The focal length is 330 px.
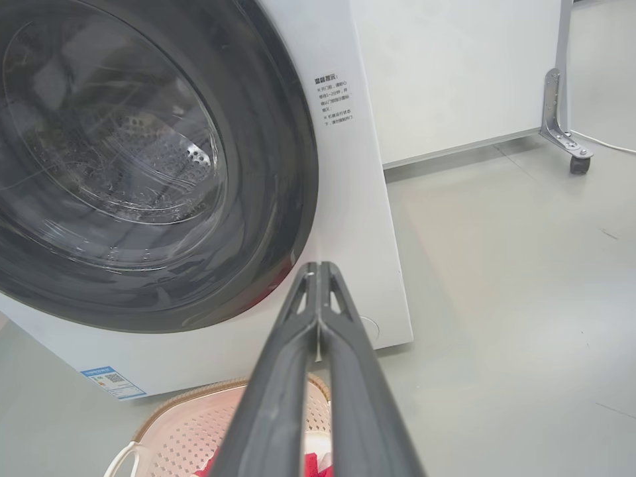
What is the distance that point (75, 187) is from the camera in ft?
1.37

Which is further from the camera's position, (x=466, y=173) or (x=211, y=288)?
(x=466, y=173)

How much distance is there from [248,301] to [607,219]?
0.78 metres

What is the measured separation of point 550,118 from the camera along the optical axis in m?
0.90

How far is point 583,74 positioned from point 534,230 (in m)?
1.05

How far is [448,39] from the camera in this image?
78.1 centimetres

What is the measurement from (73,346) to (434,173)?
3.248ft

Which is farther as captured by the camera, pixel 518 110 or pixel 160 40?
pixel 518 110

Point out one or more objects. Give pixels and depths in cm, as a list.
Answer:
- basket (191, 423): 48.0 cm

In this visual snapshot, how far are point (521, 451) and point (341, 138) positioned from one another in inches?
18.30

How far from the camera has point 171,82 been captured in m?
0.34

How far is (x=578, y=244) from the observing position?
2.134ft

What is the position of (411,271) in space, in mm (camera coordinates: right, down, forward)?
(209, 75, 724)

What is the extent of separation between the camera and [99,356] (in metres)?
0.55

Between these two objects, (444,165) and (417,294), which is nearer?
(417,294)

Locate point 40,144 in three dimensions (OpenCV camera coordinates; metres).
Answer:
(-0.327, -0.110, 0.382)

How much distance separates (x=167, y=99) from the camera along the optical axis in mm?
357

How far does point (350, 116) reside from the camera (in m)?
0.32
